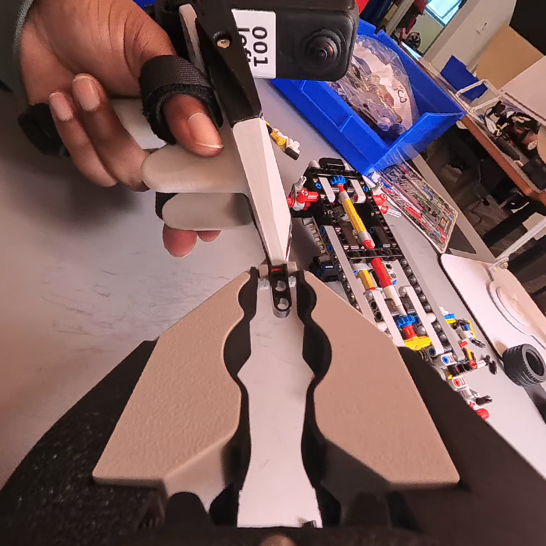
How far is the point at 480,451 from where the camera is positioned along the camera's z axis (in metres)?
0.064

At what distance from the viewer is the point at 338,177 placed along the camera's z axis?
29.8 centimetres

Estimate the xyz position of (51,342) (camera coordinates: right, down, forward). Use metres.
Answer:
(-0.101, 0.033, 0.162)

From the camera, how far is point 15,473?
0.063 meters

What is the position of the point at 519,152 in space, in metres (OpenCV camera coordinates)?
(1.225, -0.581, 1.820)

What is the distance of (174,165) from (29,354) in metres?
0.104

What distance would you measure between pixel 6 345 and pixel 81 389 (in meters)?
0.036

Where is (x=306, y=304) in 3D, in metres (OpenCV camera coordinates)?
(0.011, 0.012, 0.118)

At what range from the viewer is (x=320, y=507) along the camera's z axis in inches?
6.86

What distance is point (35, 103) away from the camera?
195mm

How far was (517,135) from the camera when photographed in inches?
74.55

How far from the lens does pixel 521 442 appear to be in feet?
1.003

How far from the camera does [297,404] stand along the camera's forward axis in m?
0.209

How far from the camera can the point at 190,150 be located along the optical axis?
0.542 feet

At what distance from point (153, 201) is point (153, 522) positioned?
0.740 feet

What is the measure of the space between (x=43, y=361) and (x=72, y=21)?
15.5 centimetres
